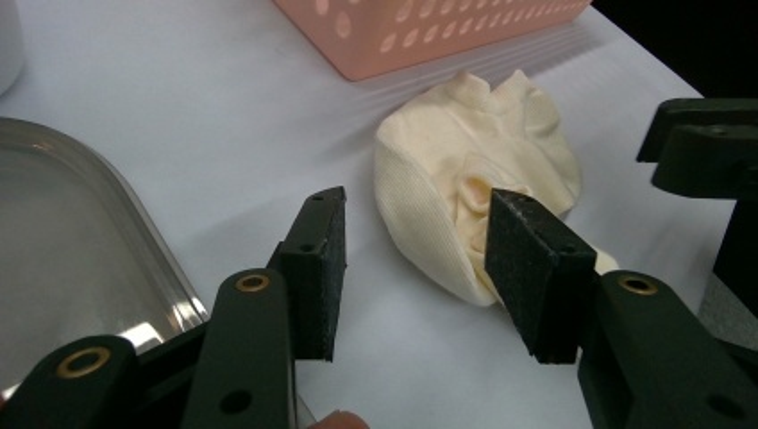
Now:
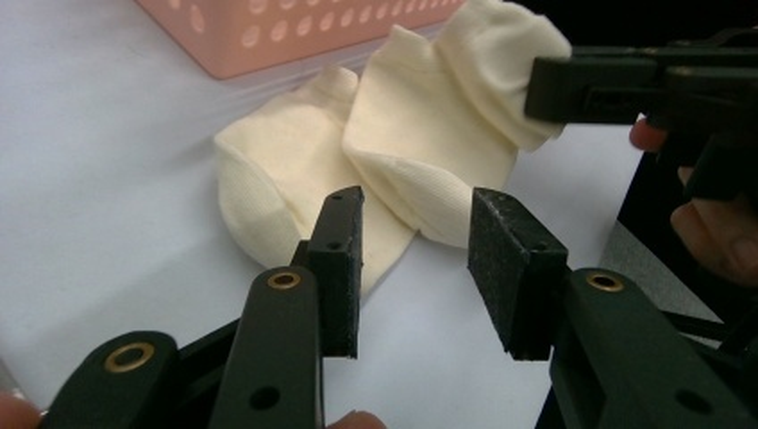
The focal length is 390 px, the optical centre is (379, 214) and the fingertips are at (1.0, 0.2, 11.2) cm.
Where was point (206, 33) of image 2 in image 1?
[349, 38]
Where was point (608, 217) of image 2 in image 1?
[706, 248]
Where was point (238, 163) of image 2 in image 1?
[402, 162]
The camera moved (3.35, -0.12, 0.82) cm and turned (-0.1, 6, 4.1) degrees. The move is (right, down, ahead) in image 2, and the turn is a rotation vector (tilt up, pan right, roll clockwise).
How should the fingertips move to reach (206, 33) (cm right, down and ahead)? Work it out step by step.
Match in image 1: (349, 38)
Lens distortion: small
Without the rotation = (349, 38) rotated by (0.1, -6, -4.1) degrees = (295, 39)
Disparity in x = 295 - 206 = 89 px
Pixels from centre = 295 - 379 = -84 px
Depth = (focal length × move right - pixels from centre × move ahead) / disparity = (390 × 3.35 - (-84) × 0.82) / 89 = (1306.5 - (-68.88)) / 89 = 1375.38 / 89 = 15.5 cm
Right of the camera = (x - centre x) × depth / focal length = (206 - 379) × 15.5 / 390 = -6.9 cm
Down from the camera = (y - centre y) × depth / focal length = (33 - 214) × 15.5 / 390 = -7.2 cm
From the fingertips = (right, down, depth) - fingertips = (-6.9, -7.2, 15.5) - (1.0, 0.2, 11.2) = (-7.9, -7.4, 4.3) cm
Would the fingertips close on that exact spot? no
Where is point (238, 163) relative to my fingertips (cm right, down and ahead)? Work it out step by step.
Match in image 1: (402, 162)
Lens distortion: small
Without the rotation = (402, 162) rotated by (0.1, -6, -4.1) degrees = (357, 161)
Disparity in x = 357 - 238 = 119 px
Pixels from centre = 357 - 379 = -22 px
Depth = (focal length × move right - pixels from centre × move ahead) / disparity = (390 × 3.35 - (-22) × 0.82) / 119 = (1306.5 - (-18.04)) / 119 = 1324.54 / 119 = 11.1 cm
Right of the camera = (x - centre x) × depth / focal length = (238 - 379) × 11.1 / 390 = -4.0 cm
Down from the camera = (y - centre y) × depth / focal length = (163 - 214) × 11.1 / 390 = -1.5 cm
From the fingertips = (right, down, depth) - fingertips = (-4.0, -1.5, 11.1) - (1.0, 0.2, 11.2) = (-5.0, -1.7, -0.1) cm
Would the fingertips close on that exact spot? no
